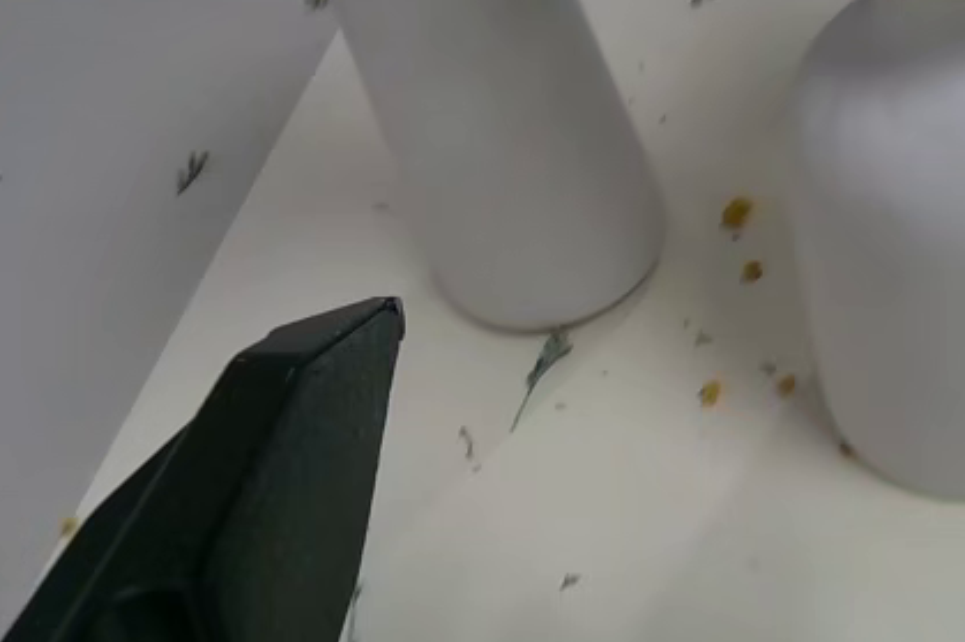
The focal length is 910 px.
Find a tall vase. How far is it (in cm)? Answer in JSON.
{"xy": [530, 201], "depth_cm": 25.7}
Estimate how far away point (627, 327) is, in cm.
28.6
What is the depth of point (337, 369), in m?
0.08
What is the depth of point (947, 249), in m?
0.16
